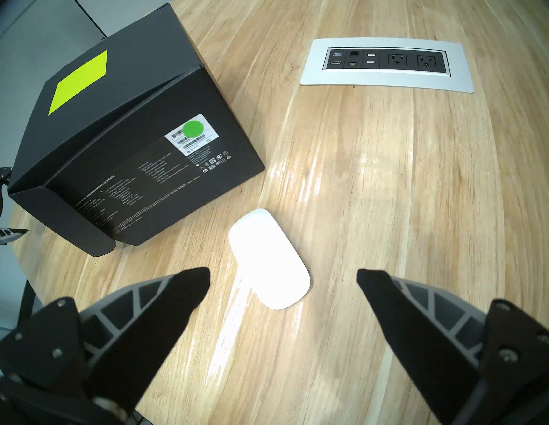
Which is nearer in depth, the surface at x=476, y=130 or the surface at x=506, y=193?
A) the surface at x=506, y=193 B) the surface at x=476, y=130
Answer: A
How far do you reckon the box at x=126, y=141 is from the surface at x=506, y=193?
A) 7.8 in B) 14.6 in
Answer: B
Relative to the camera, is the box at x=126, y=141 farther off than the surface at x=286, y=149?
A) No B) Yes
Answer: A
